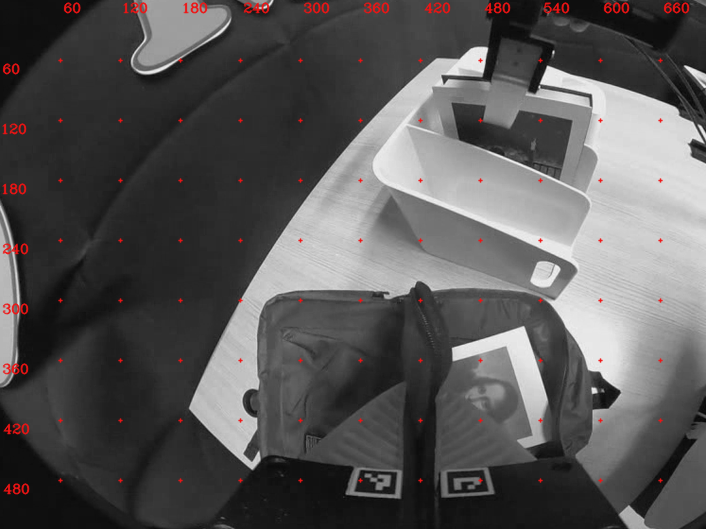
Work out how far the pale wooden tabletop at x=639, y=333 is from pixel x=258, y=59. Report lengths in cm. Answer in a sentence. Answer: The pale wooden tabletop at x=639, y=333 and pixel x=258, y=59 are 64.1 cm apart.
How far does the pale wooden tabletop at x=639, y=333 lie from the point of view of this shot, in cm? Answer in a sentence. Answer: The pale wooden tabletop at x=639, y=333 appears at a camera distance of 25.6 cm.
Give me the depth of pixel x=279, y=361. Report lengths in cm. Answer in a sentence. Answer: Pixel x=279, y=361 has a depth from the camera of 37.9 cm.
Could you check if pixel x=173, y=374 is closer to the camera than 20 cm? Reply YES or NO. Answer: NO
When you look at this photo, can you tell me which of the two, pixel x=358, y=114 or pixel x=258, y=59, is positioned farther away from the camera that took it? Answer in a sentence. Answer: Between pixel x=358, y=114 and pixel x=258, y=59, the greater distance from the camera belongs to pixel x=358, y=114.
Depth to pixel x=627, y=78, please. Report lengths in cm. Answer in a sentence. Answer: From the viewpoint of this photo, pixel x=627, y=78 is 36.2 cm away.
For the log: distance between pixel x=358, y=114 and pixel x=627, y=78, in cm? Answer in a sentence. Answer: In the real scene, pixel x=358, y=114 and pixel x=627, y=78 are separated by 68.7 cm, point to point.
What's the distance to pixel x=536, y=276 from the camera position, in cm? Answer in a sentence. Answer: The distance from the camera to pixel x=536, y=276 is 31.3 cm.
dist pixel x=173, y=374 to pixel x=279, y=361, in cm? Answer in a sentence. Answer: The distance separating pixel x=173, y=374 and pixel x=279, y=361 is roughly 23.1 cm.
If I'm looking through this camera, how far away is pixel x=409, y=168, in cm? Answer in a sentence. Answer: Pixel x=409, y=168 is at a depth of 32.1 cm.
